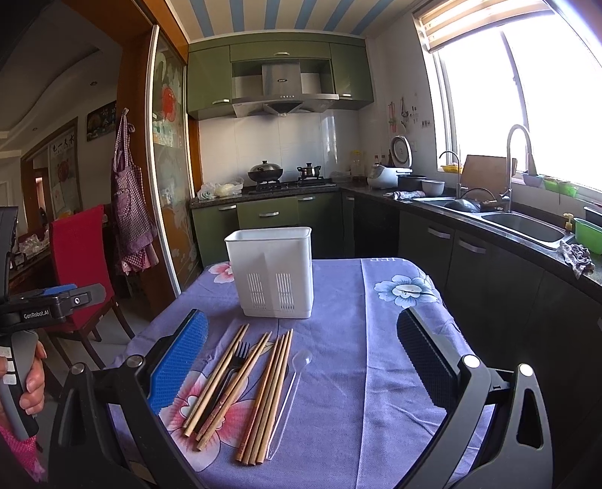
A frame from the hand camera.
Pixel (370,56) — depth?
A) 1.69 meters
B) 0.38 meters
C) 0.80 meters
A) 1.69 meters

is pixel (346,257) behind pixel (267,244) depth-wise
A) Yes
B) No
A) Yes

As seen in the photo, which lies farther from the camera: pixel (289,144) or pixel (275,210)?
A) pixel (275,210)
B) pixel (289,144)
B) pixel (289,144)

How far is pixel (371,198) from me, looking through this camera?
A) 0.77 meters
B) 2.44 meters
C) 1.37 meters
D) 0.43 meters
C) 1.37 meters

